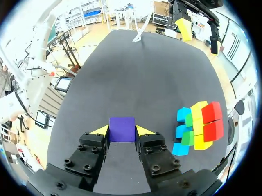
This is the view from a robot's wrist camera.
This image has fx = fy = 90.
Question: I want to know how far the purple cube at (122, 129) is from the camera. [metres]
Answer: ~0.087m

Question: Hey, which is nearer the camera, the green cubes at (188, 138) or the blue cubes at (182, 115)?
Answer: the green cubes

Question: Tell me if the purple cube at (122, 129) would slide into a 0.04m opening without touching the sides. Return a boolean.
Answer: true

